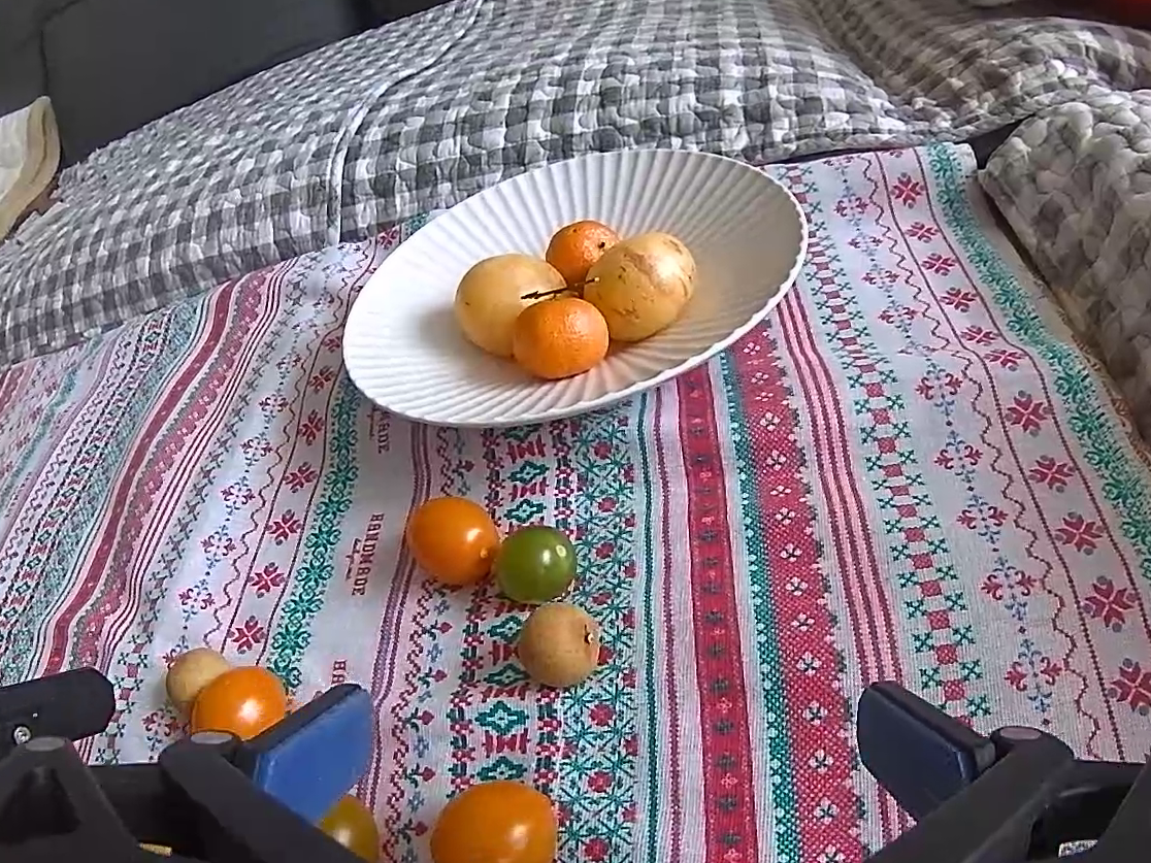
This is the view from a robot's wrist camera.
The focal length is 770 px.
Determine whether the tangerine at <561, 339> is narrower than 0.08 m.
Yes.
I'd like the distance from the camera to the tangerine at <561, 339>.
0.295 m.
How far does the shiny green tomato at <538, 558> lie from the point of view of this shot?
0.249 m.
